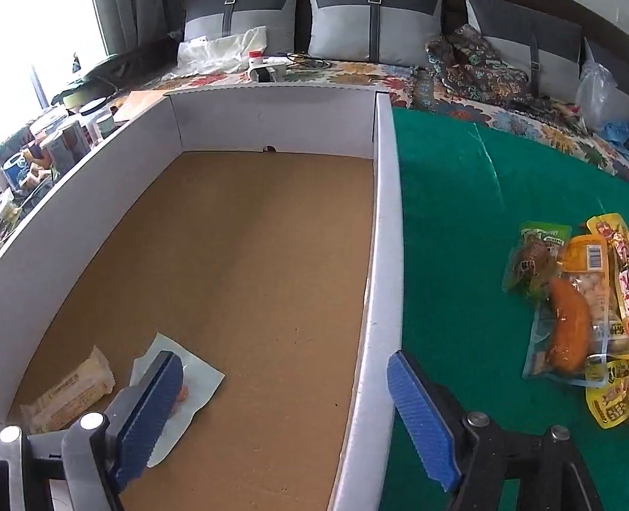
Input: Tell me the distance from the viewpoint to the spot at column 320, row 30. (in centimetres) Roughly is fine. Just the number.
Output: 107
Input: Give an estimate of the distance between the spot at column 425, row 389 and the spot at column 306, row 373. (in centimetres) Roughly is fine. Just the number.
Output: 14
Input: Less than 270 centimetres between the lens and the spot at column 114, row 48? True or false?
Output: True.
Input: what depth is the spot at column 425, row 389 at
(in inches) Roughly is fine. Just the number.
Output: 3
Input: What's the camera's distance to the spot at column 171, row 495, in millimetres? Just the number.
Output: 146
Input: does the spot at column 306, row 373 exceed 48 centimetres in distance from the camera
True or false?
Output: False.
